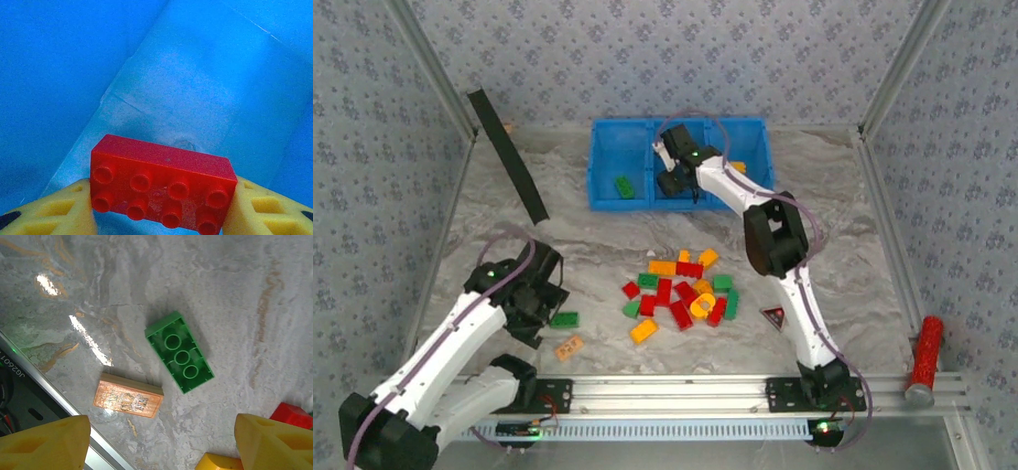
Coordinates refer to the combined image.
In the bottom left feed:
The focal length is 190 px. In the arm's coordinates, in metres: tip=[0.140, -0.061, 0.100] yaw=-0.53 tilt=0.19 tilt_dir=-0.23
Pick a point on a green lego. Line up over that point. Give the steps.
Green lego: pixel (179, 351)
Going straight down, the gripper lands at: (143, 354)
Gap right in the image ≈ 0.027 m
Gap up in the image ≈ 0.010 m
Image right, in the arm's axes = (cos(yaw), sin(yaw)) = (cos(-0.53), sin(-0.53)) = (0.863, -0.506)
Image up, in the arm's axes = (-sin(yaw), cos(yaw)) = (0.506, 0.863)
Move = gap right * image right + gap up * image up = 0.027 * (0.863, -0.506) + 0.010 * (0.506, 0.863) = (0.028, -0.005) m
New position = tip + move = (0.140, -0.061) + (0.028, -0.005) = (0.168, -0.066) m
Length of the move = sqrt(0.028^2 + (-0.005)^2) = 0.028 m
Lined up to begin with (within 0.02 m)? 0.028 >= 0.02, so no
